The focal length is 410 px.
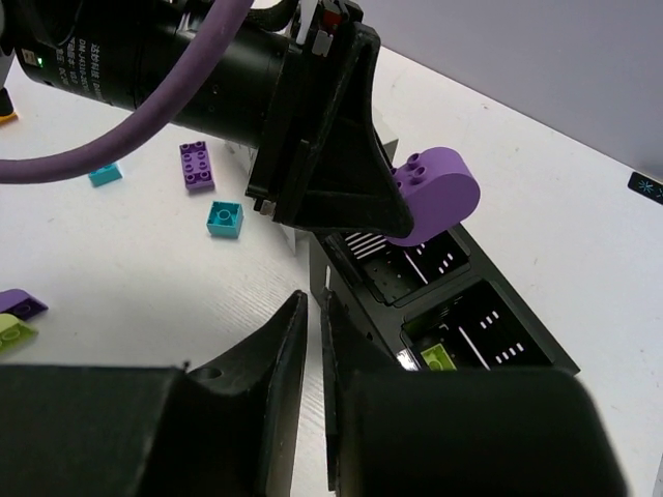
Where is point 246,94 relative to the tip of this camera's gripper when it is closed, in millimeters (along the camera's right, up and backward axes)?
(-32, 87, -29)

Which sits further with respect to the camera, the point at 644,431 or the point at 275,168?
the point at 275,168

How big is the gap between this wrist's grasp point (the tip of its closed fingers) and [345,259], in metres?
0.15

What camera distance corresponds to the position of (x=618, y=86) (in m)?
0.47

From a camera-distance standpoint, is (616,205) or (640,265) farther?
(616,205)

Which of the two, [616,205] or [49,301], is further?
[616,205]

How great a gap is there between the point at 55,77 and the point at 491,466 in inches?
8.47

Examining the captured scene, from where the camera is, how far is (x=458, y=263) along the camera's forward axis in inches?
12.56

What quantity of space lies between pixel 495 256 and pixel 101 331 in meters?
0.42

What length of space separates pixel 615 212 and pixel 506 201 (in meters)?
0.14

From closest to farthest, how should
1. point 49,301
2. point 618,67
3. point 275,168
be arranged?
point 275,168 → point 49,301 → point 618,67

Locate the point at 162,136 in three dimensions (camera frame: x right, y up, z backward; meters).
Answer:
(-0.217, 0.152, -0.517)

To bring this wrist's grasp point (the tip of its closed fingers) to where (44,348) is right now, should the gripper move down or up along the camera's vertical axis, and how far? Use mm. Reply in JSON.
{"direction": "down", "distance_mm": 74}

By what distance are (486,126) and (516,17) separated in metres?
0.13

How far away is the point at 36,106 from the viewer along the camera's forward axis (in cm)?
53.1

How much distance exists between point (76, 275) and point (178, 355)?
0.15m

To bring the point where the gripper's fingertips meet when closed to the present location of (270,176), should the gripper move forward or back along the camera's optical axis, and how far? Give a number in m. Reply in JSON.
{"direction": "forward", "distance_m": 0.045}

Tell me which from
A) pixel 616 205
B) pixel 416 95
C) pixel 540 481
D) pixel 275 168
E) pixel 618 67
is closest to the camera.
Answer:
pixel 540 481

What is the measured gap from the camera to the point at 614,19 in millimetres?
431

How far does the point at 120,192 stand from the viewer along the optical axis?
47.4 centimetres

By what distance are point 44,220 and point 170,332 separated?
208mm

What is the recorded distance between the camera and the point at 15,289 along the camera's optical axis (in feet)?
1.25

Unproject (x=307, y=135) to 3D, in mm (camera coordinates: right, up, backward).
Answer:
(-11, 54, -185)

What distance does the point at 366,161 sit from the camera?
0.673 feet

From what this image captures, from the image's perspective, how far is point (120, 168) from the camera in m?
0.49

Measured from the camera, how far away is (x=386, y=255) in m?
0.42

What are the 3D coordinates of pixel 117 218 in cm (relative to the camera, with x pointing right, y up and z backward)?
(-24.3, 4.0, -45.6)
